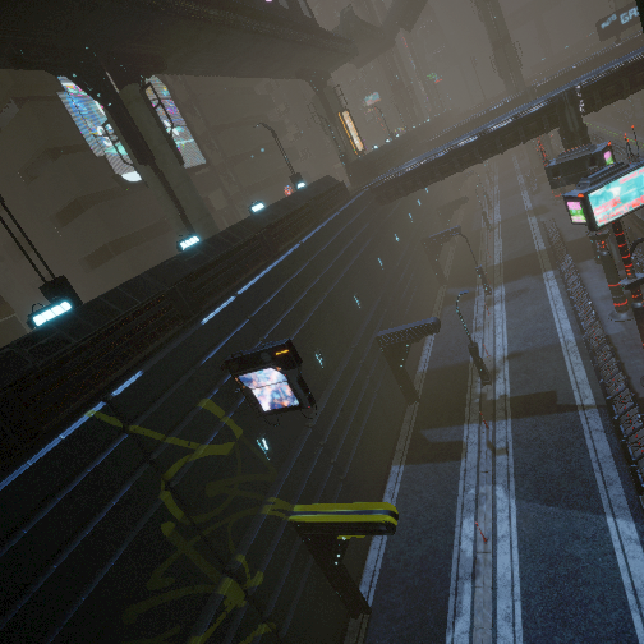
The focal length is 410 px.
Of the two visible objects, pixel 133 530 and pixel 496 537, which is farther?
pixel 496 537

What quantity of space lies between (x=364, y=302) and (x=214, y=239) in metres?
11.1

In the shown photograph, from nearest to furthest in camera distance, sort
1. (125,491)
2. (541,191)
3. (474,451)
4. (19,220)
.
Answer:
(125,491), (474,451), (19,220), (541,191)

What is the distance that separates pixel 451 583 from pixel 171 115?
32.5 m

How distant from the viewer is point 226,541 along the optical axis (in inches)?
461

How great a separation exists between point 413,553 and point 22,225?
28.8 m

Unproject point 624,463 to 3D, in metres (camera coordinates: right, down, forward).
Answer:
(11.13, 5.18, 15.85)

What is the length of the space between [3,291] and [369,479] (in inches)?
850

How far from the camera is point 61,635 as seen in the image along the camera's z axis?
25.4 feet

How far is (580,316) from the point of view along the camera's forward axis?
81.6 feet

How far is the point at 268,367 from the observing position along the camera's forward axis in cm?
1198

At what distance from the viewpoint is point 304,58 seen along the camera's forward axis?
32.9 metres

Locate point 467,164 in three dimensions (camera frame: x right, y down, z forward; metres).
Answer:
(9.63, -10.60, 27.41)

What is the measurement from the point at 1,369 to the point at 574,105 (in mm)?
30072

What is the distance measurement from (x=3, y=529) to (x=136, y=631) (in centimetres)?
389

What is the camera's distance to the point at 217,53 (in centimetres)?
2330

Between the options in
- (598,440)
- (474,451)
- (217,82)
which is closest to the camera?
(598,440)

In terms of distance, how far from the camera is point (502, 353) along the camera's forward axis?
25.5m

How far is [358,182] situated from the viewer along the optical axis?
114 ft

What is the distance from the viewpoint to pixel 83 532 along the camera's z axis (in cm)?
852

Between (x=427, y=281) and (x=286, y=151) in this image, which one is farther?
(x=286, y=151)

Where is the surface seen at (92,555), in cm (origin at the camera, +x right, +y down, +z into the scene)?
(-480, 485, 850)

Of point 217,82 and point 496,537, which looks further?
point 217,82
